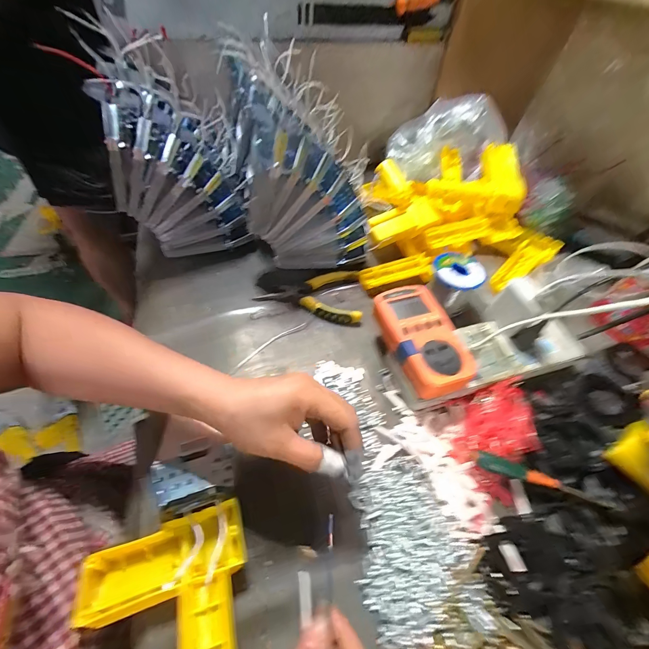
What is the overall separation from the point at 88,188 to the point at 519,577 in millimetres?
843

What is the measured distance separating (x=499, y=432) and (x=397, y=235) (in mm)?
302

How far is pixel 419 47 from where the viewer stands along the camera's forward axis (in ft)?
1.677

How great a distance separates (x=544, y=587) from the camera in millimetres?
248

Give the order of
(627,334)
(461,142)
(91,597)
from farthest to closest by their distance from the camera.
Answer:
(461,142) → (627,334) → (91,597)

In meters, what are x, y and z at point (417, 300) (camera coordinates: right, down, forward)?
(0.107, -0.028, 0.355)

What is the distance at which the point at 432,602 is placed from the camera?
241mm

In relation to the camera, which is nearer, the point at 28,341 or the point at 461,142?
the point at 28,341

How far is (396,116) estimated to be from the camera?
607 millimetres

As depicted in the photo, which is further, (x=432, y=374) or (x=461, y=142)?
(x=461, y=142)

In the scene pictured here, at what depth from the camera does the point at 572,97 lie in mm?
465

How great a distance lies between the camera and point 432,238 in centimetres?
48.1

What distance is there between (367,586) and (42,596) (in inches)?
9.44

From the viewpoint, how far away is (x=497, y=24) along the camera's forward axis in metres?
0.499

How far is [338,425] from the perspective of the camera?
0.227 metres

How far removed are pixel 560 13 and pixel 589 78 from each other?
0.432 feet

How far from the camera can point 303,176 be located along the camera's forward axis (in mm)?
359

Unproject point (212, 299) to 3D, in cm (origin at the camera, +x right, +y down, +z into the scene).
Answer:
(-15.3, -3.5, 42.4)

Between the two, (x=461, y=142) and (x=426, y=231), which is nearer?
(x=426, y=231)

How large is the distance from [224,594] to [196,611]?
0.79 inches

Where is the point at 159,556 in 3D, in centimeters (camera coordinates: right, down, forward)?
(-13.8, 19.4, 25.8)

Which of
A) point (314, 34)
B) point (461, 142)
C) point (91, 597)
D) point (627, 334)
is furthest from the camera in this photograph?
point (461, 142)

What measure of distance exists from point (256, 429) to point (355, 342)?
0.204 metres
